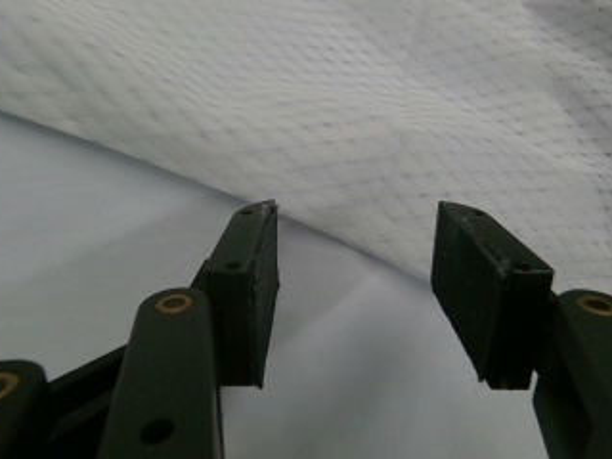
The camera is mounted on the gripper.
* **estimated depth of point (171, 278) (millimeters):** 146
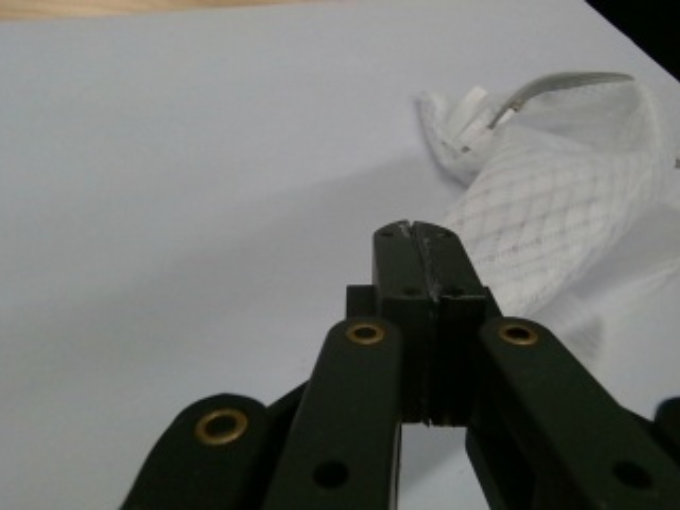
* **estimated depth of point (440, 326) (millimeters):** 83
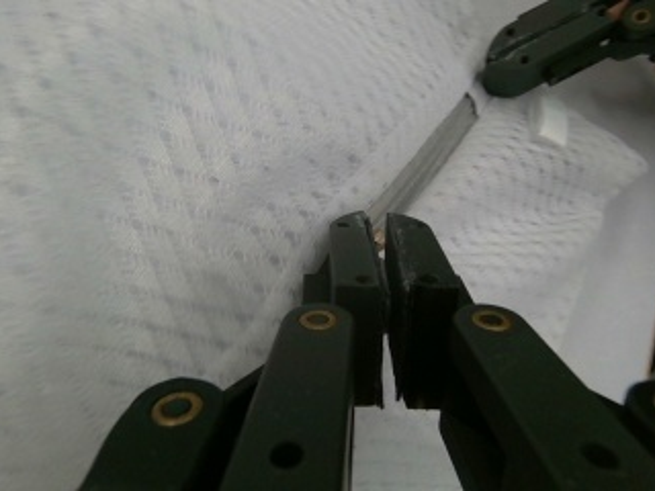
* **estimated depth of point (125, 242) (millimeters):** 101
